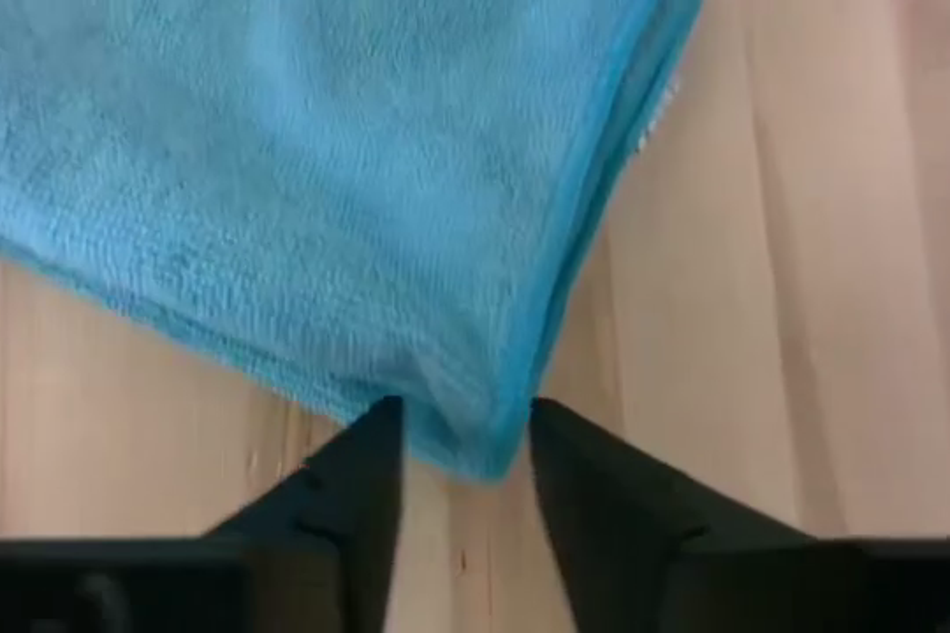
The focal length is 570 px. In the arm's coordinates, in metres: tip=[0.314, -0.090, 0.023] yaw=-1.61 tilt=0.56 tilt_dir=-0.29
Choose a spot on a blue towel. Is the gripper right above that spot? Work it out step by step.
Blue towel: at (303, 174)
Where the gripper would land: (453, 422)
Gap right in the image ≈ -0.033 m
Gap up in the image ≈ 0.053 m
Image right, in the arm's axes = (cos(yaw), sin(yaw)) = (cos(-1.61), sin(-1.61)) = (-0.039, -0.999)
Image up, in the arm's axes = (-sin(yaw), cos(yaw)) = (0.999, -0.039)
Move = gap right × image right + gap up × image up = -0.033 × (-0.039, -0.999) + 0.053 × (0.999, -0.039) = (0.054, 0.031) m
Goal = tip + move = (0.314, -0.090) + (0.054, 0.031) = (0.368, -0.059) m
Distance to move = √(0.054² + 0.031²) = 0.062 m
Lined up (within 0.02 m)? 0.062 ≥ 0.02, so no
